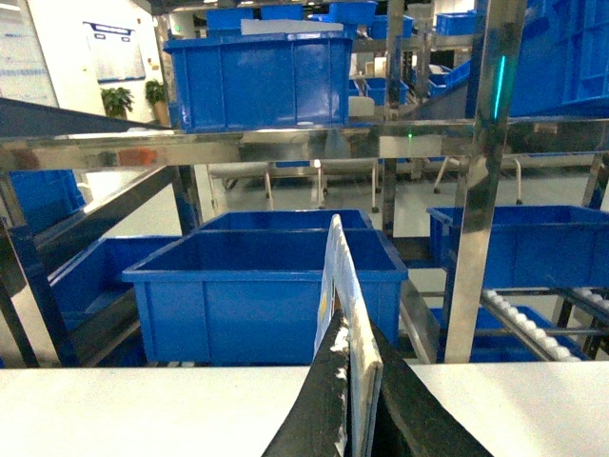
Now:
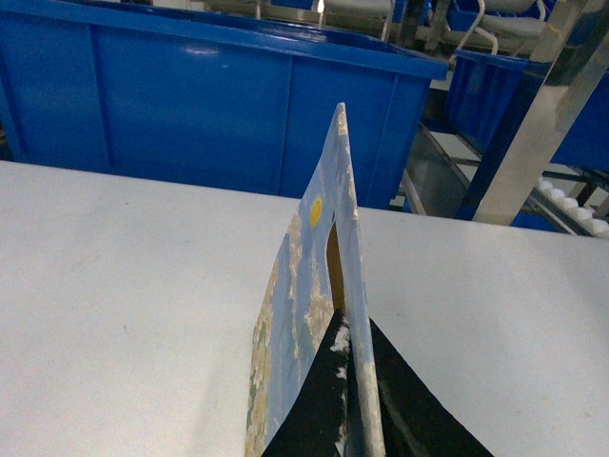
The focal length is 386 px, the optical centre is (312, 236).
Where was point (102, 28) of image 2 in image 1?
[208, 281]
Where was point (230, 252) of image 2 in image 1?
hidden
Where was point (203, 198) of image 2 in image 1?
[276, 374]
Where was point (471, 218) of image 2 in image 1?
[443, 361]
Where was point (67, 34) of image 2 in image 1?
[188, 287]
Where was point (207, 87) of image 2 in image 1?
[269, 303]
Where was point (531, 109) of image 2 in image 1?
[453, 301]
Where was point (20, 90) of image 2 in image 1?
[157, 319]
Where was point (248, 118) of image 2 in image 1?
[295, 316]
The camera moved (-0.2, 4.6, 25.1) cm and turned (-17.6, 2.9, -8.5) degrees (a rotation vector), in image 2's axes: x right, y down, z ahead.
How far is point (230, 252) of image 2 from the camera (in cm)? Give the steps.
In image 1: hidden, so can't triangulate
Estimated depth ≈ 29.5 cm
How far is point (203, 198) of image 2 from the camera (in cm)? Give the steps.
In image 1: (276, 374)
Lens distortion: small
Without the rotation = (276, 374) rotated by (17.6, -2.9, 8.5) degrees = (248, 243)
Shift in x = 248 - 203 = 45 px
Pixels from centre = 248 - 312 = -64 px
Depth = (focal length * move right - pixels from centre * move ahead) / shift = (386 * (-0.2) - (-64) * 25.1) / 45 = (-77.2 - (-1606.4)) / 45 = 1529.2 / 45 = 34.0 cm
